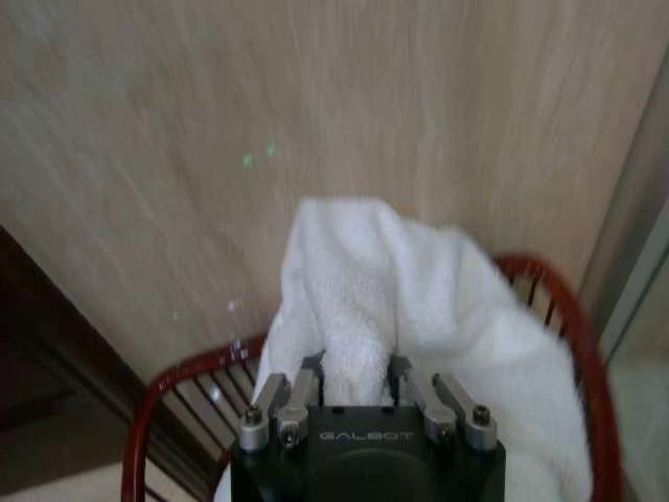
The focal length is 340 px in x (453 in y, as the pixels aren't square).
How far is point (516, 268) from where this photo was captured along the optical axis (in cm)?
31.2

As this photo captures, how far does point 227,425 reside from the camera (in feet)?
1.303
